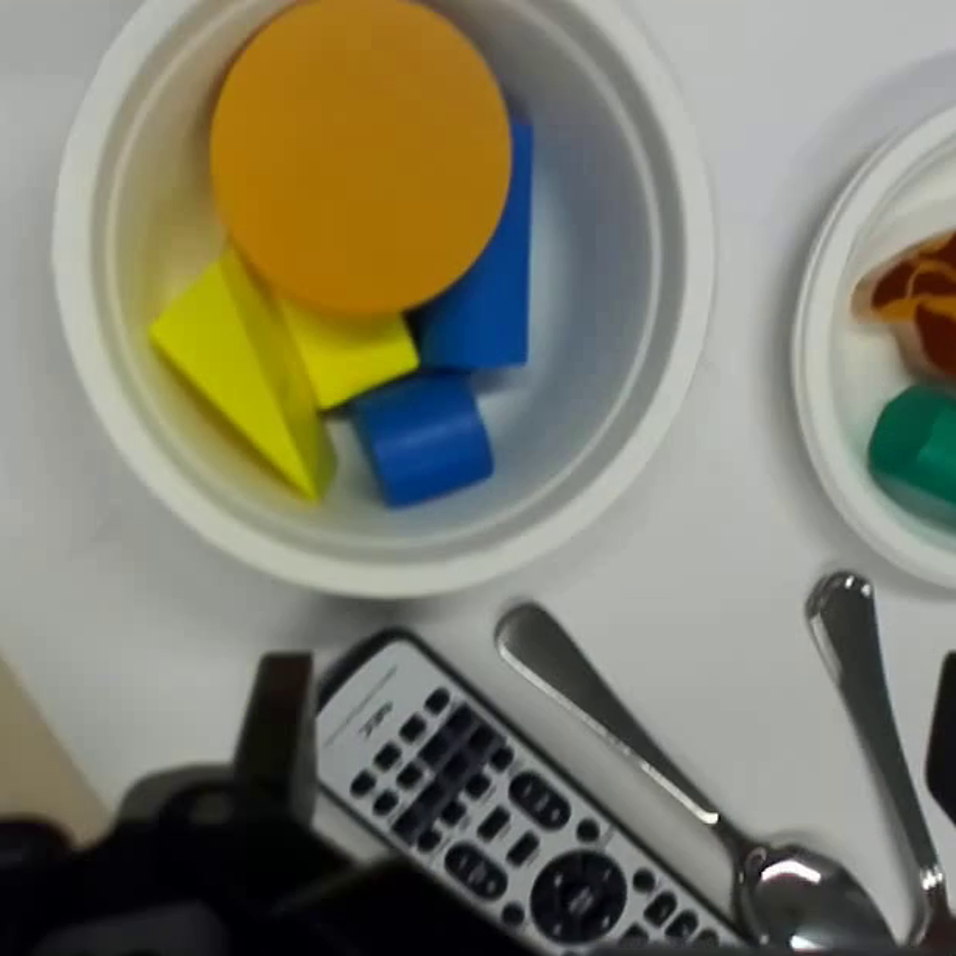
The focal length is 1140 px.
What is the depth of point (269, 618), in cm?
32.9
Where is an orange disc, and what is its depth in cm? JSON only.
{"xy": [357, 138], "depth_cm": 26.5}
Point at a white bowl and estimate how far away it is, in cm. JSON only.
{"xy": [579, 410], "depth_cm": 30.1}
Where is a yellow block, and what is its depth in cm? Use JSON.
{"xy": [219, 332], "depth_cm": 26.9}
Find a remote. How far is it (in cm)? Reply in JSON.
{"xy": [434, 769], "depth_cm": 32.7}
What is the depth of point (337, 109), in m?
0.262
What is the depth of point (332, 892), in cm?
9.5
